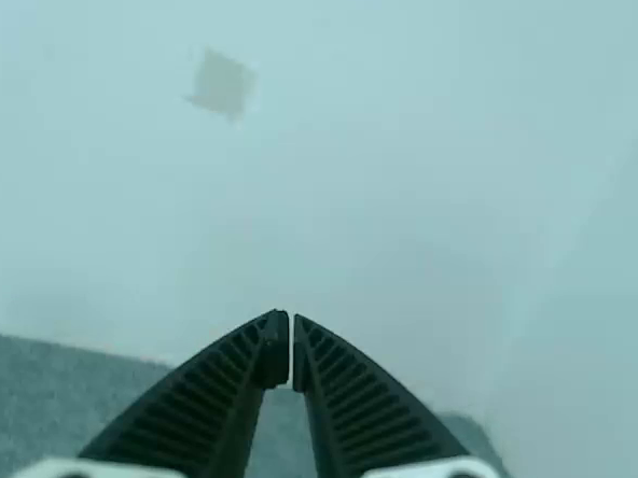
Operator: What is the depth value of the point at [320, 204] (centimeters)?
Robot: Somewhere near 60.7cm.
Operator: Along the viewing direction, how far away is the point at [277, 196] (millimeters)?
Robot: That's 592mm.
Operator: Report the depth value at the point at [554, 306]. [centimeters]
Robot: Roughly 70.2cm from the viewpoint.
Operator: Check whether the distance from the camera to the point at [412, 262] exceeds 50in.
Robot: no
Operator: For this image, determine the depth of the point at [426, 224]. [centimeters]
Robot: Depth: 64.8cm.
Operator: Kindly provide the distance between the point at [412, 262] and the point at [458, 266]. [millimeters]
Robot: roughly 72mm
